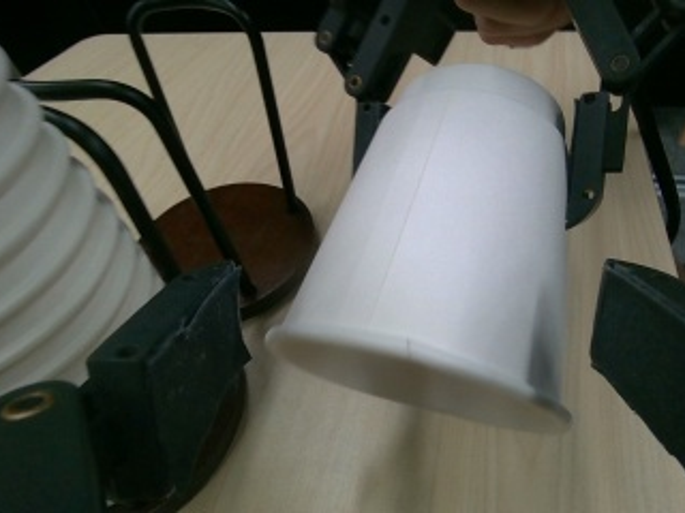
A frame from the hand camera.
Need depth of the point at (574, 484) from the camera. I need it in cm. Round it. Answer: 17 cm
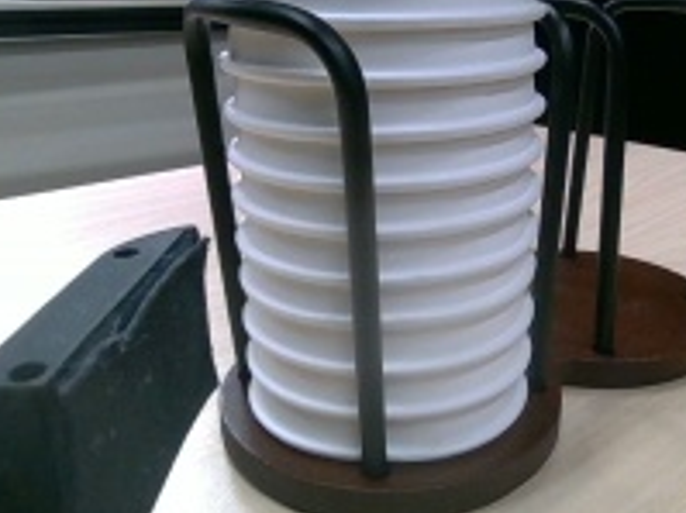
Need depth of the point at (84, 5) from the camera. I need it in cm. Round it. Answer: 122 cm
